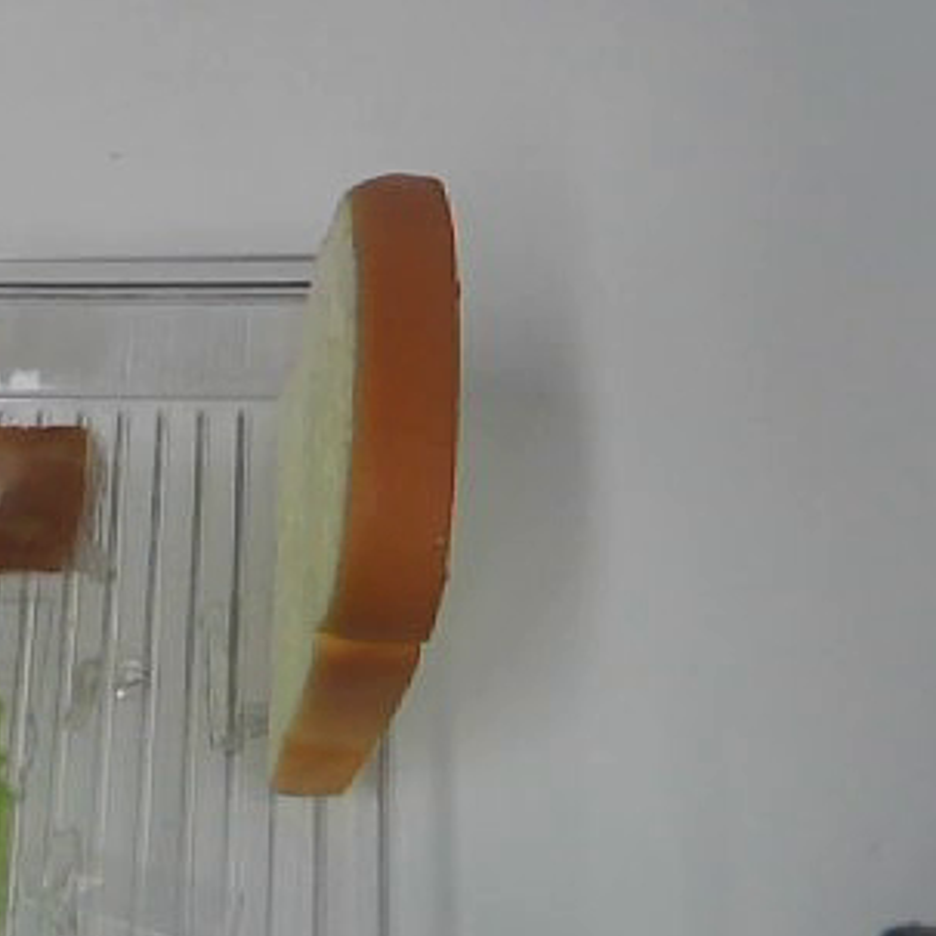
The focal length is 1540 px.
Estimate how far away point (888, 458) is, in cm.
39.6
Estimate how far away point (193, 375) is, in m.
0.42
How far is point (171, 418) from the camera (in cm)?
41.4
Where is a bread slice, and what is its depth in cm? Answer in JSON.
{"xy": [372, 387], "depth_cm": 26.4}
